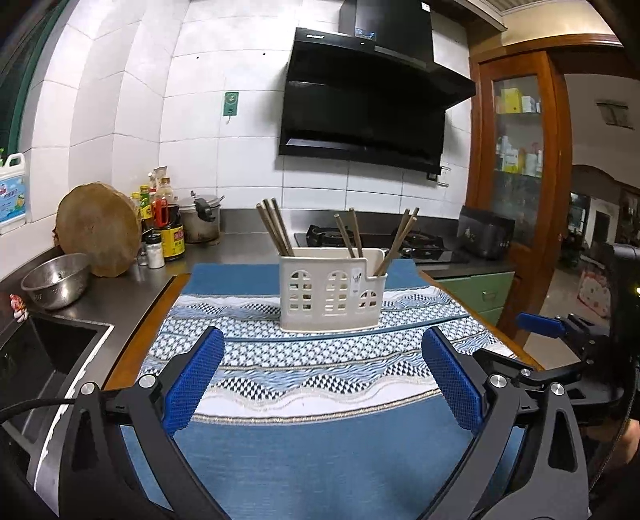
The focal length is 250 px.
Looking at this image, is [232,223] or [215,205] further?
[232,223]

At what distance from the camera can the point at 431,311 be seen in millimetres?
519

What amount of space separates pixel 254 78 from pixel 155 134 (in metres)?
0.551

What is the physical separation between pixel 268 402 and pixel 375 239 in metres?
1.029

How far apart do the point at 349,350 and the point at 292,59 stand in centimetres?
105.7

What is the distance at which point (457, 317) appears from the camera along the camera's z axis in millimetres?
495

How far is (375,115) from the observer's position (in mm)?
1051

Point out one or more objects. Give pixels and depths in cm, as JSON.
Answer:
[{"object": "blue patterned cloth", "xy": [303, 436], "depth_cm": 24.0}, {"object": "white plastic utensil holder", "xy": [329, 289], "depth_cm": 41.7}]

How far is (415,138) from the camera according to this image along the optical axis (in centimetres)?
113.4

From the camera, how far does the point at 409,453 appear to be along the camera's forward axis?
0.696ft

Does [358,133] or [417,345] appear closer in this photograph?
[417,345]

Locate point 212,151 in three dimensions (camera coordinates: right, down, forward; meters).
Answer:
(-0.531, -0.515, 1.024)

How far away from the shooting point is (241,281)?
614 mm

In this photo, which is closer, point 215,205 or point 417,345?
point 417,345

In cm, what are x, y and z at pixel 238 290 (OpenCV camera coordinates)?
(-20.5, 7.6, 57.3)

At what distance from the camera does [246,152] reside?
106.7 cm

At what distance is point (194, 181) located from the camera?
41.34 inches

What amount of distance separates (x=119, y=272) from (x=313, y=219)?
91.2 centimetres
